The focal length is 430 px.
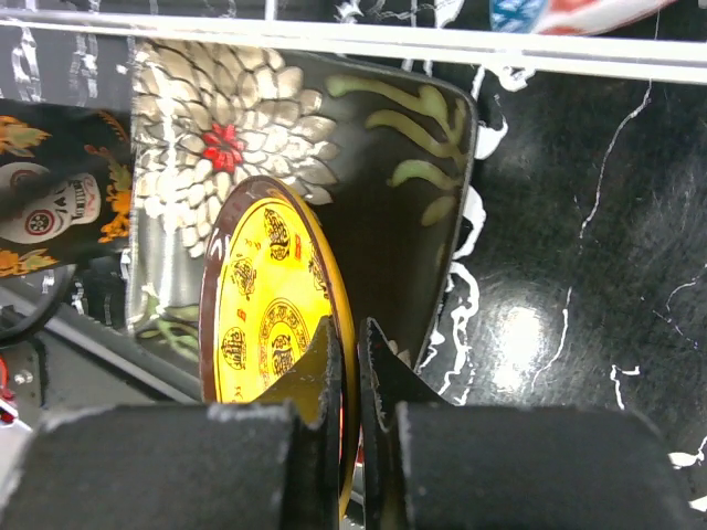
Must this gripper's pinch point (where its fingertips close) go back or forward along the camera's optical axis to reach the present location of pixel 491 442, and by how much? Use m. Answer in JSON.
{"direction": "back", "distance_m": 0.118}

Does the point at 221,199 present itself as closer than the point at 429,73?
No

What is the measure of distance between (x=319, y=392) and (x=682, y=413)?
0.178m

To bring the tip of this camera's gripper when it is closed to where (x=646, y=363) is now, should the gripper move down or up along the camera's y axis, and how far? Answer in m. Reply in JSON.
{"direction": "down", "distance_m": 0.021}

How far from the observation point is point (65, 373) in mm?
387

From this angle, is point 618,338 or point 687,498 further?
point 618,338

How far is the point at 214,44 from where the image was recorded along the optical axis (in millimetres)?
207

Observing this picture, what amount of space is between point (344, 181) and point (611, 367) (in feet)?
0.487

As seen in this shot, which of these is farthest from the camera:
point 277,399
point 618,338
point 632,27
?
point 618,338

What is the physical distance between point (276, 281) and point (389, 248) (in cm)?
5.5

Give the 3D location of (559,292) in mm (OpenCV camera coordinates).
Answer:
(90, 10, 191)

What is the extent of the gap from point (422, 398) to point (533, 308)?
0.136 m

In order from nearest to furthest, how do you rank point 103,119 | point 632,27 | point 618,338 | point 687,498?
1. point 687,498
2. point 632,27
3. point 618,338
4. point 103,119

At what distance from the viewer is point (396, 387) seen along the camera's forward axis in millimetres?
85

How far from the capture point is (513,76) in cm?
17.9

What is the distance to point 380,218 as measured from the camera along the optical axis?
0.671 feet

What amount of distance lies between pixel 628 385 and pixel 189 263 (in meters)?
0.244

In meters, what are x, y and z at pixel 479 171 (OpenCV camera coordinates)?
(0.055, -0.044, 0.194)

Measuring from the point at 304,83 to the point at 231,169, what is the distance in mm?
70

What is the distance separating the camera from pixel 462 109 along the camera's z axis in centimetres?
16.5

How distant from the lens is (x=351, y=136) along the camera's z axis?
202mm

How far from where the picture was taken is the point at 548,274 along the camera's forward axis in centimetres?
19.1

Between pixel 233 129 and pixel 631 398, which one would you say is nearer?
pixel 631 398

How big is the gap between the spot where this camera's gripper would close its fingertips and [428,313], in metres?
0.061

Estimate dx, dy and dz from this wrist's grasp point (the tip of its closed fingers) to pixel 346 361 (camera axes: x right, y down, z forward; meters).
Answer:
(-0.001, 0.004, -0.039)

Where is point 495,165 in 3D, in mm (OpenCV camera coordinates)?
(61, -46, 191)

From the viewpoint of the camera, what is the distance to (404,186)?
19.2cm
